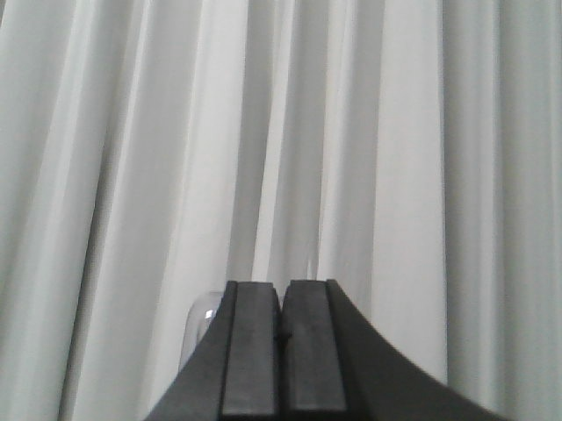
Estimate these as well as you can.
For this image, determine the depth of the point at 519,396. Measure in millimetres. 848 mm
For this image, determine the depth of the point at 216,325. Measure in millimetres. 92 mm
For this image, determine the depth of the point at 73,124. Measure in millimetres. 890 mm
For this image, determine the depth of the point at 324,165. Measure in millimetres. 858 mm
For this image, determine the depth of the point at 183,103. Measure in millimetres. 921 mm
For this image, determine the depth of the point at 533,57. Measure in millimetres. 869 mm
